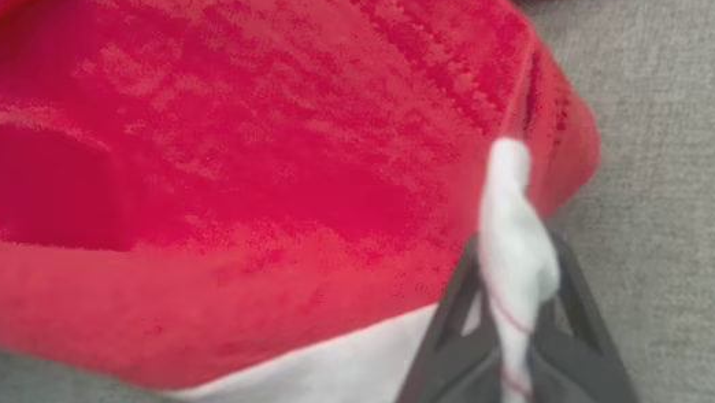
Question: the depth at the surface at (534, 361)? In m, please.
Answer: 0.074m

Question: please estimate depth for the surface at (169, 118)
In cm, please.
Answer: 12.9cm

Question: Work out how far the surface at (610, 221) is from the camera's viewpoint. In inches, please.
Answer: 4.6in

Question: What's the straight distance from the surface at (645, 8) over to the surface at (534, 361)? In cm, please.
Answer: 10.4cm

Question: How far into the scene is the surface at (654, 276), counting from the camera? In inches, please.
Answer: 4.2in

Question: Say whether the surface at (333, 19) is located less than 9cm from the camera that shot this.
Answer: No

